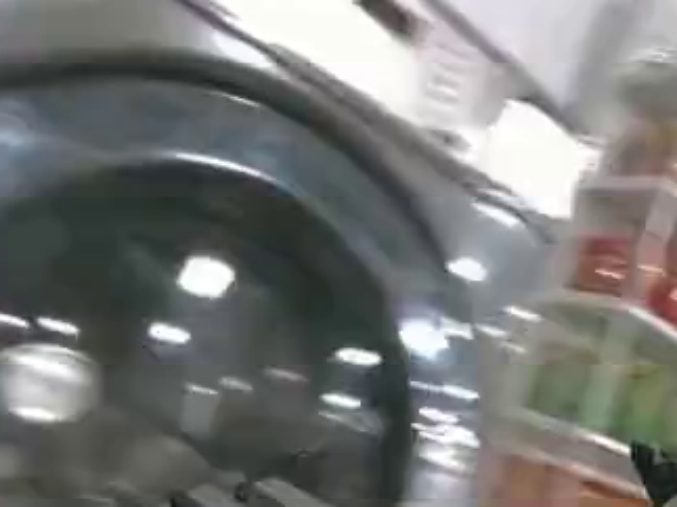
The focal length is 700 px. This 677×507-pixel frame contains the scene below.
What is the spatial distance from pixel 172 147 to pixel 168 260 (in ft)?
0.322

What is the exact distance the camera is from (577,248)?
1.785 m

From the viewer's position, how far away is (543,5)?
1.801m

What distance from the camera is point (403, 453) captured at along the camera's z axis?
0.668 m

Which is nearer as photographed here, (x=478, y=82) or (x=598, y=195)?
(x=478, y=82)

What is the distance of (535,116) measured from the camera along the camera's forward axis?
2.252 feet

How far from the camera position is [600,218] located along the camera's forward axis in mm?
1804

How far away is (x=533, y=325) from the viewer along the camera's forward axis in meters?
0.712

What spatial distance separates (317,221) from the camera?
0.624m

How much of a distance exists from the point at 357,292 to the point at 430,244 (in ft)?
0.269

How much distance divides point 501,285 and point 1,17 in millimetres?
464

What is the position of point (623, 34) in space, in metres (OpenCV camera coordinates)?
(0.781, -0.603, 1.837)

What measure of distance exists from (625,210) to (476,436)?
1.244 meters

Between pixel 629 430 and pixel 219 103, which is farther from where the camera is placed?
pixel 629 430

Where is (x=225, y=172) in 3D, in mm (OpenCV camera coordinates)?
(-89, -65, 591)

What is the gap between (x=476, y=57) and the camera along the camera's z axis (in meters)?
0.649

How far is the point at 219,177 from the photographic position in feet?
1.937

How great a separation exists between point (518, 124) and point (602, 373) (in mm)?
1100

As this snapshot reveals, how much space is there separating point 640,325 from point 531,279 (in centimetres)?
106.6

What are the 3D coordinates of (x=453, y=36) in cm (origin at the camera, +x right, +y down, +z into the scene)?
(10.7, -19.8, 63.7)

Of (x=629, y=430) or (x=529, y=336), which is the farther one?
(x=629, y=430)
